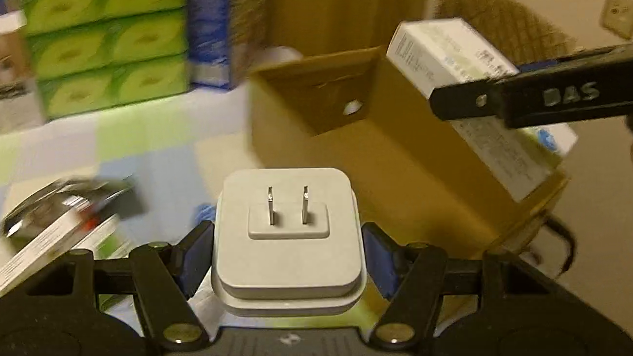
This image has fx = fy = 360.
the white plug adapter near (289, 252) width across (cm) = 6
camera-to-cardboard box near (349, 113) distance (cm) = 57
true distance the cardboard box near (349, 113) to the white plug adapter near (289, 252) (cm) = 46
